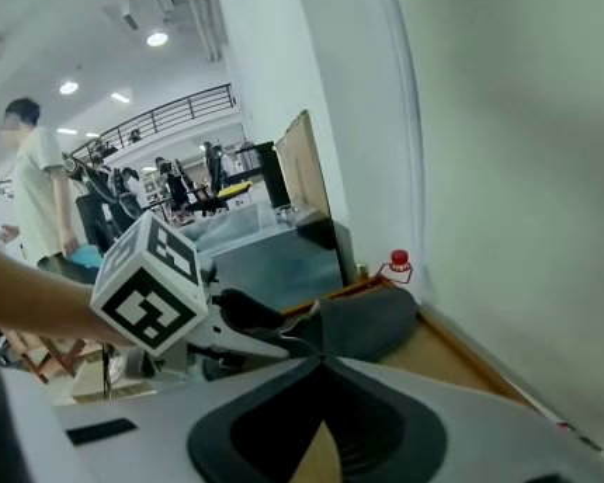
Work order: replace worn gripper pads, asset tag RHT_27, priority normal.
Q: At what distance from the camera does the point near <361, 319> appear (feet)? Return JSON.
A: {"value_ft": 0.9}
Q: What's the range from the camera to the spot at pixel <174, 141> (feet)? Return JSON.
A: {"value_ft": 17.9}
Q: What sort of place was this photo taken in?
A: It looks like a large indoor workspace or lab with white walls, ceiling lights and a railed upper level.
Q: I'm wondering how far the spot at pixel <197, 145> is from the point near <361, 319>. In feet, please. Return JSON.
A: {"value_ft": 22.2}
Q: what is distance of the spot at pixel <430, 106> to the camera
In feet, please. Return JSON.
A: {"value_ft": 0.9}
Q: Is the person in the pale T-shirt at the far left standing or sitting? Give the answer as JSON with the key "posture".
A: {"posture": "standing"}
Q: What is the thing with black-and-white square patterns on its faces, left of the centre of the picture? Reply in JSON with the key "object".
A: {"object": "white cube with fiducial markers"}
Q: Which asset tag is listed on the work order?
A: RHT_27
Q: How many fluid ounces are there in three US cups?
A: Three US cups equal 24 US fluid ounces.
